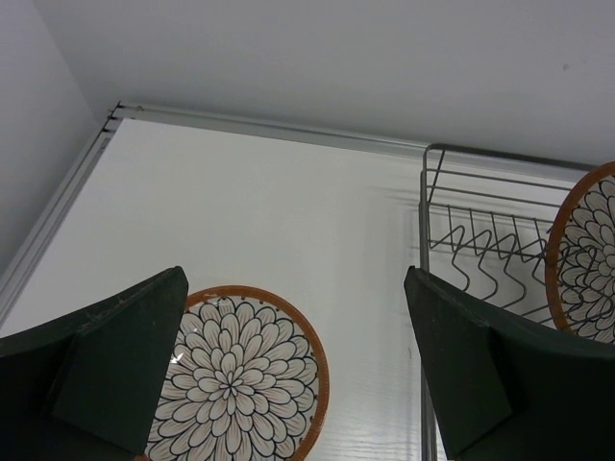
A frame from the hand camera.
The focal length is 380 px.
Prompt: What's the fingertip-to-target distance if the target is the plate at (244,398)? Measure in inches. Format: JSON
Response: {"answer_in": 11.3}

